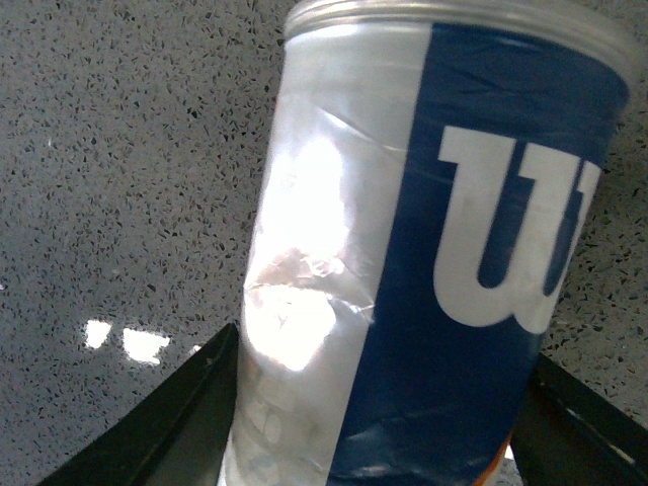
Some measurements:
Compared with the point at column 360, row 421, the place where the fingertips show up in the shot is higher.
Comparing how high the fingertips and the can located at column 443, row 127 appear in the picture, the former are lower.
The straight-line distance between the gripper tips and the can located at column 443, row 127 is 0.06 m.
